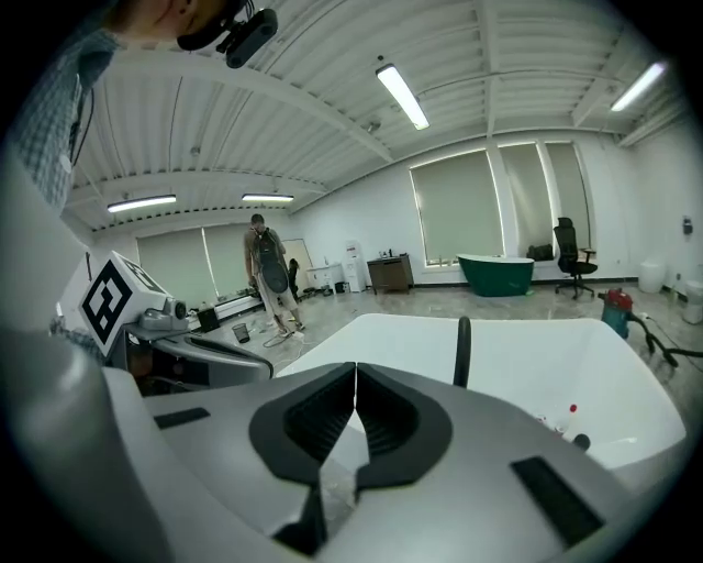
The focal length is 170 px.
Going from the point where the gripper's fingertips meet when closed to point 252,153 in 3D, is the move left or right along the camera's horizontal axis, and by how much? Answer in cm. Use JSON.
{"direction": "left", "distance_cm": 162.3}

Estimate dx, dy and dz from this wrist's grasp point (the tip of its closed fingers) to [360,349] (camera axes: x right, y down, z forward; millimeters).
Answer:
(35, 301, 661)

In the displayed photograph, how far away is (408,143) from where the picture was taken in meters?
2.588

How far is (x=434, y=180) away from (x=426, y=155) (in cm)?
55.9

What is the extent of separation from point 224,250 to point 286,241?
1822mm

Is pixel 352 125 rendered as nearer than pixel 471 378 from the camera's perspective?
No

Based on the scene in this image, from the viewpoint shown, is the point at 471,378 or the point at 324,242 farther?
the point at 324,242

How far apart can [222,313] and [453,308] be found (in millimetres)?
5204

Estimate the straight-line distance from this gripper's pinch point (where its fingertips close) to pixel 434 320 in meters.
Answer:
0.933

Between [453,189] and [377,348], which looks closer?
[377,348]

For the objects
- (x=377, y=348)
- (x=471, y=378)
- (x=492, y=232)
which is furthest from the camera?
(x=492, y=232)

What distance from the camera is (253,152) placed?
77.50 inches

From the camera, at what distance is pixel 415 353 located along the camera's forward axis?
0.652m

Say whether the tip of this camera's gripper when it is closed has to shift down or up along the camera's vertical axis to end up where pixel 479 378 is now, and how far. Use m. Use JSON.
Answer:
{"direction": "down", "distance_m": 0.290}

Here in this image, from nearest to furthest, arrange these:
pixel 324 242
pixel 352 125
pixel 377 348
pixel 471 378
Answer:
1. pixel 471 378
2. pixel 377 348
3. pixel 352 125
4. pixel 324 242

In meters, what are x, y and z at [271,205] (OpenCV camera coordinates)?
(-2.540, -2.193, 4.473)

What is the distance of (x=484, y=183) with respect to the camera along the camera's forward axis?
2355 millimetres

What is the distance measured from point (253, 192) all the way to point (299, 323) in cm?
331.0

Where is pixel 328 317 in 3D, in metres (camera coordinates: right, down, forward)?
(-0.470, 0.723, 2.881)

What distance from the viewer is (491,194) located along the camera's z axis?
2344 millimetres

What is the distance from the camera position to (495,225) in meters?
2.459

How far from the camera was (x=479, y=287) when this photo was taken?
2318 millimetres

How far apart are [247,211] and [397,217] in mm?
4166

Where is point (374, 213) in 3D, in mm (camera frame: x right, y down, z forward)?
(442, -1481, 3704)

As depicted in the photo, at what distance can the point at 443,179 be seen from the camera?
2.788 meters

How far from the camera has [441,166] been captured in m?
2.729

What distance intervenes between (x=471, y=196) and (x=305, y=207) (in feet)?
14.693
